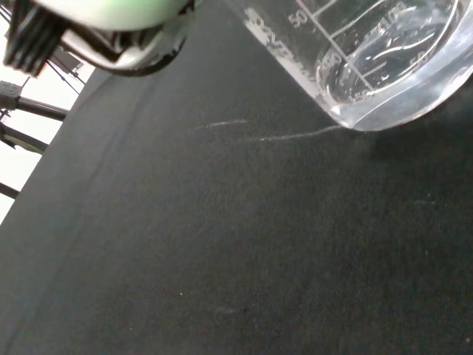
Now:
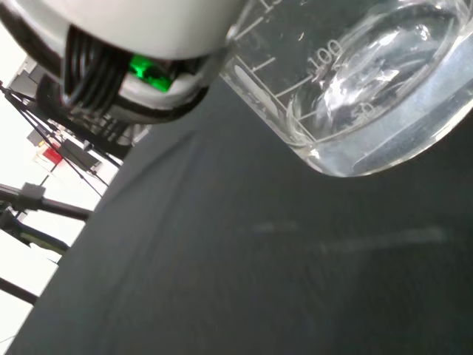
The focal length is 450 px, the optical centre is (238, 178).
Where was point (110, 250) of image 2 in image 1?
[84, 149]
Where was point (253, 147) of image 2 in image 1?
[216, 52]
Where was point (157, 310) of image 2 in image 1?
[122, 201]
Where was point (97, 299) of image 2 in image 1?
[71, 192]
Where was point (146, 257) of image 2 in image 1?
[115, 155]
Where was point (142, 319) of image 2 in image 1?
[109, 209]
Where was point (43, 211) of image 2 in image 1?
[21, 110]
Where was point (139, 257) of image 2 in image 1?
[109, 155]
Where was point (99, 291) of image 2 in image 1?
[73, 185]
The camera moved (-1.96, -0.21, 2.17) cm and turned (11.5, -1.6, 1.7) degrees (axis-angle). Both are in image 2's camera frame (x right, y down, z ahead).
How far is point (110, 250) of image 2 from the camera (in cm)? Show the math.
In image 1: (84, 149)
Lens distortion: small
With the camera's turn undone = (84, 149) rotated by (-11.5, 1.6, -1.7) degrees = (97, 244)
Shift in x = 97 - 110 = -13 px
Pixels from centre = 97 - 238 = -141 px
Depth = (focal length · move right - pixels from centre · move ahead) / shift = (450 · (-1.96) - (-141) · 2.17) / (-13) = (-882 - (-305.97)) / (-13) = -576.03 / (-13) = 44.3 cm
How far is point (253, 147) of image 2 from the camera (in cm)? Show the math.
In image 1: (216, 52)
Lens distortion: small
With the camera's turn undone = (216, 52) rotated by (-11.5, 1.6, -1.7) degrees = (227, 146)
Shift in x = 227 - 253 = -26 px
Pixels from centre = 227 - 238 = -11 px
Depth = (focal length · move right - pixels from centre · move ahead) / shift = (450 · (-1.96) - (-11) · 2.17) / (-26) = (-882 - (-23.87)) / (-26) = -858.13 / (-26) = 33.0 cm
